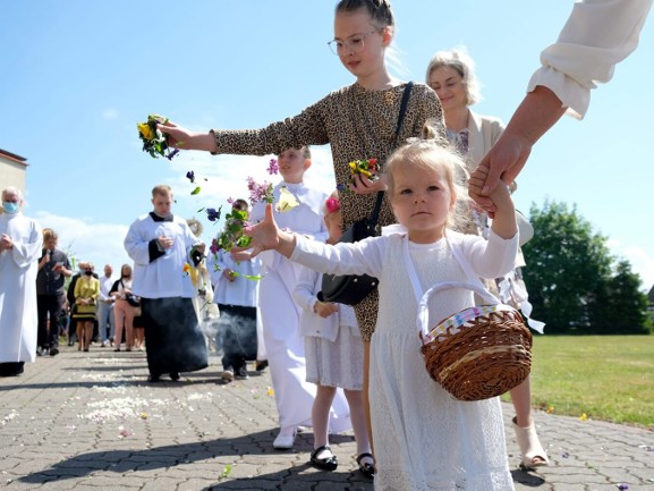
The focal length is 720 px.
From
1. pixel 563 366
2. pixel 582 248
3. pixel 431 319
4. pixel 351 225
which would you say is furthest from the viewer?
pixel 582 248

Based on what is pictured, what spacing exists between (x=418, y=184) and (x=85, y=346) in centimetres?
1862

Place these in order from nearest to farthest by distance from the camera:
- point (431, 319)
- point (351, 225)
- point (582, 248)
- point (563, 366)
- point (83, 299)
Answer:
point (431, 319)
point (351, 225)
point (563, 366)
point (83, 299)
point (582, 248)

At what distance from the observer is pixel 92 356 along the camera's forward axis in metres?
17.2

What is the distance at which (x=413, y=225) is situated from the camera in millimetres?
3085

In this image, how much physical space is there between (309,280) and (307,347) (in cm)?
51

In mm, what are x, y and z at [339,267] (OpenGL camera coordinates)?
(54, -93, -3125)

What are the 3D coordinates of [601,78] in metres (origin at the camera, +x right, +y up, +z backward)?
(0.91, 0.55, -2.38)

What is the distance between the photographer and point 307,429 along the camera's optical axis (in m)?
6.37

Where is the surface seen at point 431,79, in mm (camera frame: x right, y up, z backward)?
(729, 1157, -5029)

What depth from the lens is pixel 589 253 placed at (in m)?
77.3

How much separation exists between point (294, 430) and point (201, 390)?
13.6ft

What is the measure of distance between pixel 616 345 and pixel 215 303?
2151 centimetres

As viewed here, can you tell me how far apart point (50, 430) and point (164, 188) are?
5.33 metres

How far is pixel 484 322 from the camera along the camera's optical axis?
2595 millimetres

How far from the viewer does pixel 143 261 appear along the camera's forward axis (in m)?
10.6

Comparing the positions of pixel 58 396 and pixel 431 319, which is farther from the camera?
pixel 58 396

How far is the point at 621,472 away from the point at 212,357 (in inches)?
535

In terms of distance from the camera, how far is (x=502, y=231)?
9.37 ft

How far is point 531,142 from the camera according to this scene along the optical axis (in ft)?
7.93

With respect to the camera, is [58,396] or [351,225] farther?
[58,396]

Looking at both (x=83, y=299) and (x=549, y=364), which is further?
(x=83, y=299)

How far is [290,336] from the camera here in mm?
5864
